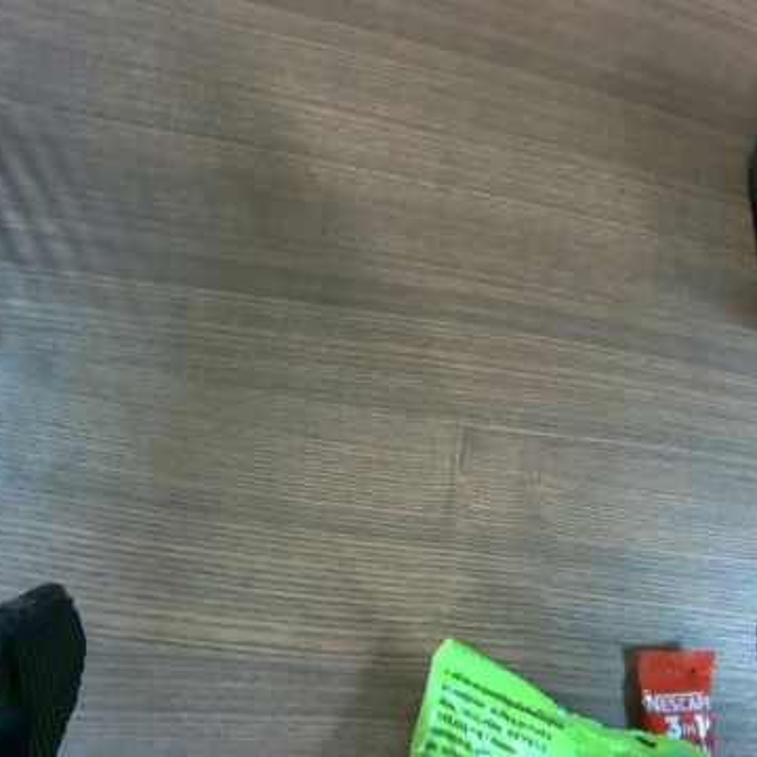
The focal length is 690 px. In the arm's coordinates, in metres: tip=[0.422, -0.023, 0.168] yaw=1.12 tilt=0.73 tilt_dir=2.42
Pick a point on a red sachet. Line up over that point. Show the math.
Red sachet: pixel (671, 671)
Where the gripper would land: (308, 573)
Error right in the image: about 0.155 m
Error up in the image: about -0.040 m
Image right, in the arm's axes = (cos(yaw), sin(yaw)) = (cos(1.12), sin(1.12)) = (0.436, 0.900)
Image up, in the arm's axes = (-sin(yaw), cos(yaw)) = (-0.900, 0.436)
Move = error right * image right + error up * image up = 0.155 * (0.436, 0.900) + (-0.040) * (-0.900, 0.436) = (0.104, 0.122) m
Target = tip + move = (0.422, -0.023) + (0.104, 0.122) = (0.526, 0.099) m
Distance to move = sqrt(0.104^2 + 0.122^2) = 0.160 m
Lined up before moving (within 0.02 m)? 0.160 >= 0.02, so no
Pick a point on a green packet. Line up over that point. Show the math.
Green packet: pixel (486, 715)
Where the gripper would land: (308, 573)
Error right in the image: about 0.065 m
Error up in the image: about -0.049 m
Image right, in the arm's axes = (cos(yaw), sin(yaw)) = (cos(1.12), sin(1.12)) = (0.436, 0.900)
Image up, in the arm's axes = (-sin(yaw), cos(yaw)) = (-0.900, 0.436)
Move = error right * image right + error up * image up = 0.065 * (0.436, 0.900) + (-0.049) * (-0.900, 0.436) = (0.072, 0.037) m
Target = tip + move = (0.422, -0.023) + (0.072, 0.037) = (0.494, 0.014) m
Distance to move = sqrt(0.072^2 + 0.037^2) = 0.081 m
Lined up before moving (within 0.02 m)? 0.081 >= 0.02, so no
